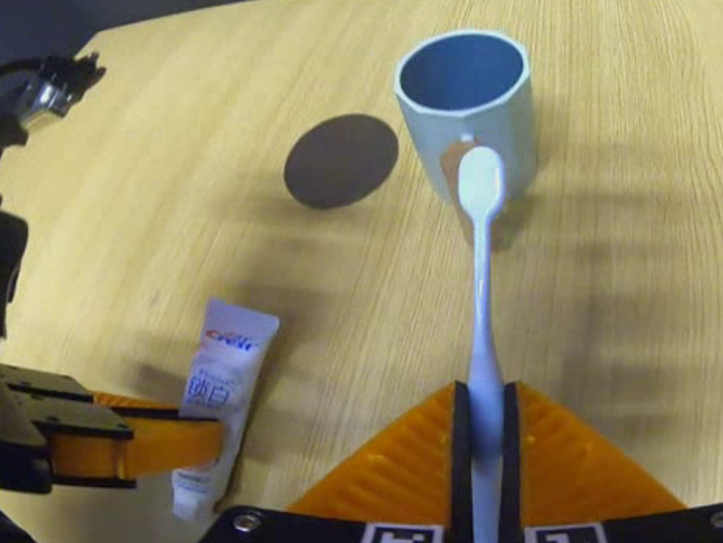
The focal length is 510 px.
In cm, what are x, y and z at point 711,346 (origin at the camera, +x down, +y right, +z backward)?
(5.7, 18.9, -22.7)

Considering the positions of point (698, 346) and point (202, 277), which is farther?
point (202, 277)

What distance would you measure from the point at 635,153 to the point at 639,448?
0.23 m

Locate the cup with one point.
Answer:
[467, 106]

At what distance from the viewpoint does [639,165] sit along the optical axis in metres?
0.29

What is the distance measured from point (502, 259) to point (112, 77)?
0.62 meters

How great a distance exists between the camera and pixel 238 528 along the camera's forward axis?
84 mm

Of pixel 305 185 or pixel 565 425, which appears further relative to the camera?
pixel 305 185

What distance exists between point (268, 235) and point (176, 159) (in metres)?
0.17

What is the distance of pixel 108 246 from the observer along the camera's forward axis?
43.8cm

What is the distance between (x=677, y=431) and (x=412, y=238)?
21.4 centimetres

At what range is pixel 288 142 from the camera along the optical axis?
42.1 centimetres

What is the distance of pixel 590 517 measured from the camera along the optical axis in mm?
85

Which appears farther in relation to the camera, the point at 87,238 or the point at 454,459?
the point at 87,238

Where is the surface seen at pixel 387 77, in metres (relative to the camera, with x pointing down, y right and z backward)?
(-0.198, 0.019, -0.422)

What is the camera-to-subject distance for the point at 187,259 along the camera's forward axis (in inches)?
15.51

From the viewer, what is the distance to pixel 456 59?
0.29m

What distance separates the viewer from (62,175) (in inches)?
21.01
